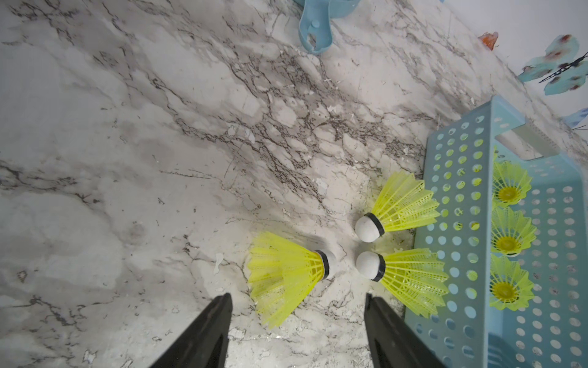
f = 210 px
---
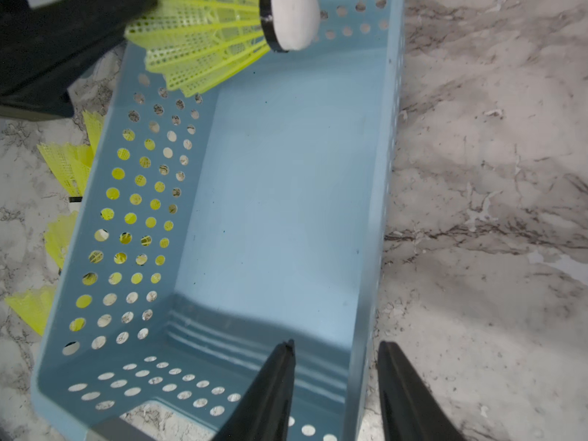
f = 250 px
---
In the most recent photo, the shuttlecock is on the left.
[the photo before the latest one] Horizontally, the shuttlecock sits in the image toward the right.
